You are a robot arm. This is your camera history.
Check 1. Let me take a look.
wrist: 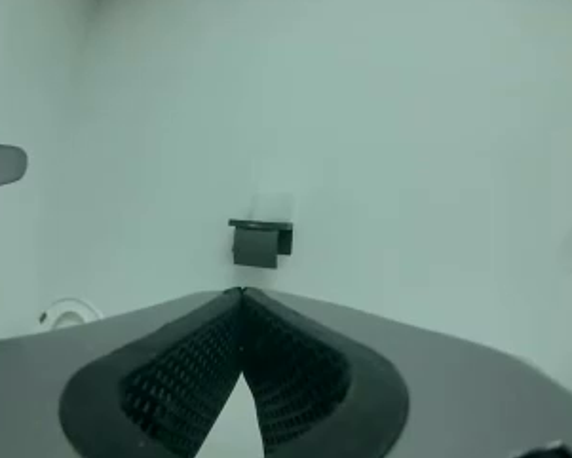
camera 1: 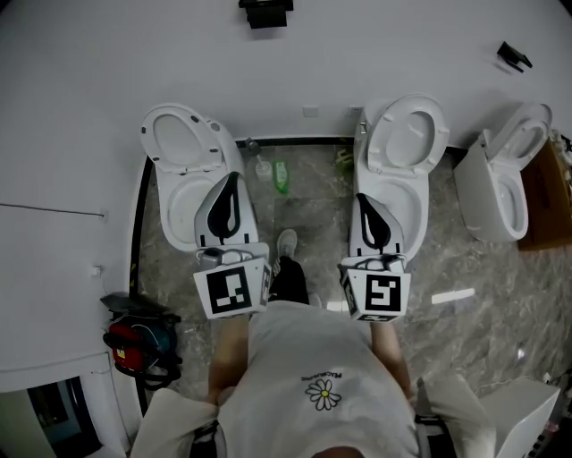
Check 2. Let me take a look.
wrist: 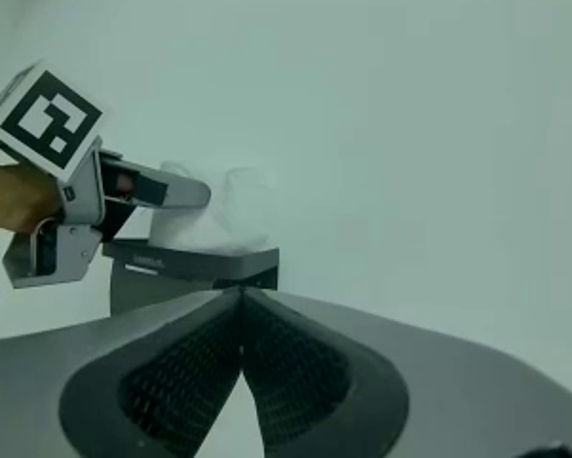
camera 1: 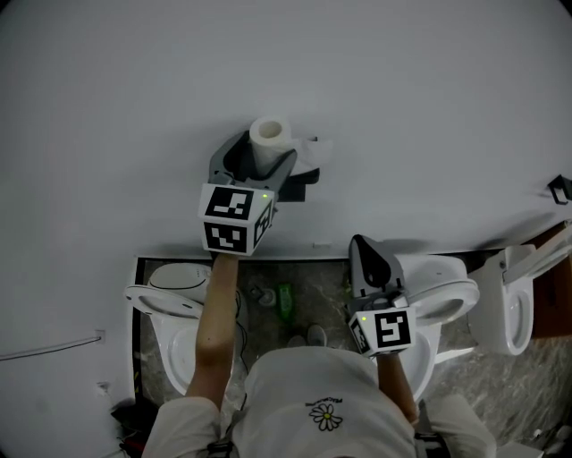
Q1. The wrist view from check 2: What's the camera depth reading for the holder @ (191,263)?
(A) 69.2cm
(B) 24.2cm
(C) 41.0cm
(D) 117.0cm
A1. B

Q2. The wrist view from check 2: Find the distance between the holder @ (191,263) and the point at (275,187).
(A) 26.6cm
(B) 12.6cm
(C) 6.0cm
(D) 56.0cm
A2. B

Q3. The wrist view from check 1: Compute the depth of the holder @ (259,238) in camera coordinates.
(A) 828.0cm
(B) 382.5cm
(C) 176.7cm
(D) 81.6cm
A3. D

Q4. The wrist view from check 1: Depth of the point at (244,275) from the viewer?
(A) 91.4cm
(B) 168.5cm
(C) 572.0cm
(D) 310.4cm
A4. A

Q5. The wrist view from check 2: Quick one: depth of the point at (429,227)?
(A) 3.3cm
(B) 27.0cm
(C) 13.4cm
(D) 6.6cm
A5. B

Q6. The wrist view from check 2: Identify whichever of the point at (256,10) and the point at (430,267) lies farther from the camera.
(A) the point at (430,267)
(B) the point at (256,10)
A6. B

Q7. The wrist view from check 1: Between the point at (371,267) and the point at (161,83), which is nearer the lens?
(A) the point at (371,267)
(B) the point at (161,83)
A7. A

